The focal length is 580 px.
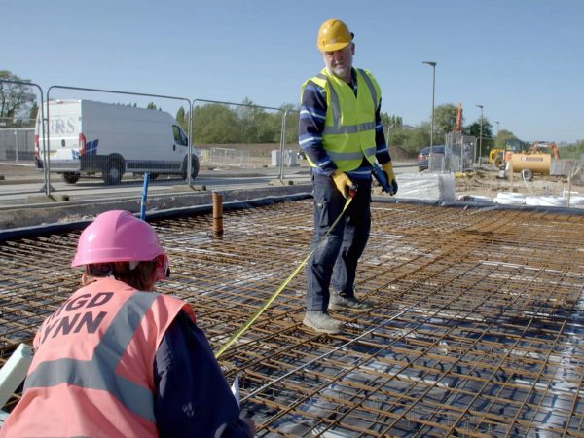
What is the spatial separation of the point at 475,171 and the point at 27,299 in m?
23.6

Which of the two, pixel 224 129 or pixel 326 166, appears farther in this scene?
pixel 224 129

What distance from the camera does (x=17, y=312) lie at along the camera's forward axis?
11.1 ft

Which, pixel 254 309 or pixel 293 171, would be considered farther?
pixel 293 171

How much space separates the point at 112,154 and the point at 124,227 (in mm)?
13260

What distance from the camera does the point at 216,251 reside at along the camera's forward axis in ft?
16.8

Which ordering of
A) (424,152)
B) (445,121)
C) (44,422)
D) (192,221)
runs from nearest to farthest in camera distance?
(44,422) → (192,221) → (424,152) → (445,121)

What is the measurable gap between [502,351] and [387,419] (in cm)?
93

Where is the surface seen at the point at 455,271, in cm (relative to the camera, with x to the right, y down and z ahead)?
(126, 40, 449)

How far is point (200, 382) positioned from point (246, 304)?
2322 mm

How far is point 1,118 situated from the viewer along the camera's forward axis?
12.6 meters

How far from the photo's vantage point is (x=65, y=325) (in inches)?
52.1

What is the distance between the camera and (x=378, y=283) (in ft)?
13.4

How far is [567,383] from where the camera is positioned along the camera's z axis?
250cm

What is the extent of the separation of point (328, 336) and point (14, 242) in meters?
3.53

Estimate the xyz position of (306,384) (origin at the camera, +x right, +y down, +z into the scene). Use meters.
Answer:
(0.06, 0.70, 2.48)

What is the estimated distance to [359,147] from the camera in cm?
335

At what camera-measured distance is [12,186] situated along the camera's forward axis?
13975mm

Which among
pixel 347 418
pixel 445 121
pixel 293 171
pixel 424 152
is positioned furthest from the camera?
pixel 445 121

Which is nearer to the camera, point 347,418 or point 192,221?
point 347,418

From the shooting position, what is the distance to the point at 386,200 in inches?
338

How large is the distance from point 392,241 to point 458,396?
3.30m

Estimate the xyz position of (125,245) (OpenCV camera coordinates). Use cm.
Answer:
(-43, 7, 151)
